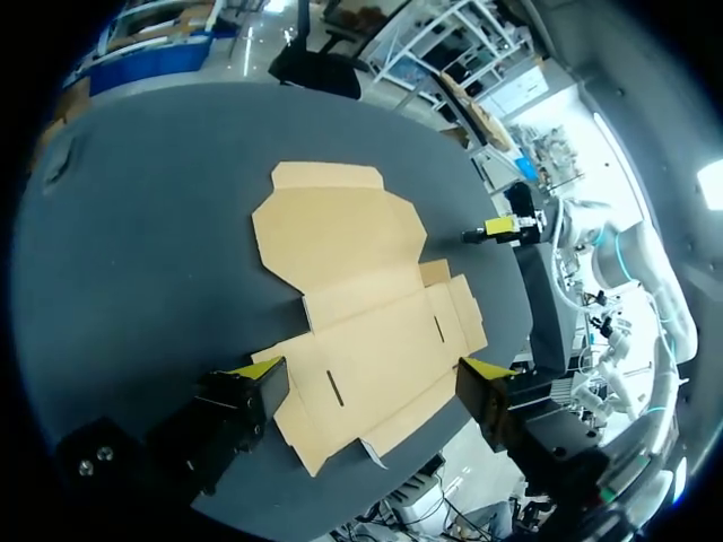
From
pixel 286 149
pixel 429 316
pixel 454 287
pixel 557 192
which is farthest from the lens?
pixel 557 192

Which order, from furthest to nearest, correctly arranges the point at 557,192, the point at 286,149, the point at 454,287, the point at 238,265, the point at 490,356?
the point at 557,192 → the point at 490,356 → the point at 454,287 → the point at 286,149 → the point at 238,265

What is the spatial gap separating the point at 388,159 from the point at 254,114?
263 millimetres

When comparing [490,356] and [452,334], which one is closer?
[452,334]

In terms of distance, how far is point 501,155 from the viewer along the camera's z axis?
1206 mm

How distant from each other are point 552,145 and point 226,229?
5056 millimetres

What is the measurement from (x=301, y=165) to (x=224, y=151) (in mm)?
113

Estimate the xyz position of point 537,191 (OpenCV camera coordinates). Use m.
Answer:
(0.292, -0.156, 0.323)

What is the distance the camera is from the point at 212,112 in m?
0.232

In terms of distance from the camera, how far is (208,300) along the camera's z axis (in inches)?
7.57

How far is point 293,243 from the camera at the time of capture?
0.860 ft

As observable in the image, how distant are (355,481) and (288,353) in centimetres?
18.3

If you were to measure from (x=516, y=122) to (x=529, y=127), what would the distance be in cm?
37.7

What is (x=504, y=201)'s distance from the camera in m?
3.119

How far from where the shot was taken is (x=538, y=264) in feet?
3.101

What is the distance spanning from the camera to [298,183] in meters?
0.289

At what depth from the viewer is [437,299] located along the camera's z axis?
37.9cm

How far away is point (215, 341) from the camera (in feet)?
0.609

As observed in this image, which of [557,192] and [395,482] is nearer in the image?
[395,482]

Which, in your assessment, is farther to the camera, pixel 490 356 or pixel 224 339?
pixel 490 356

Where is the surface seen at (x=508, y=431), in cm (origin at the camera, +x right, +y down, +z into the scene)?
(5.3, 5.9, 6.6)

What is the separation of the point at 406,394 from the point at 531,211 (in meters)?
0.356

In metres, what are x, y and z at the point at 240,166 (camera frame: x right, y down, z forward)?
(-0.169, -0.145, 0.246)
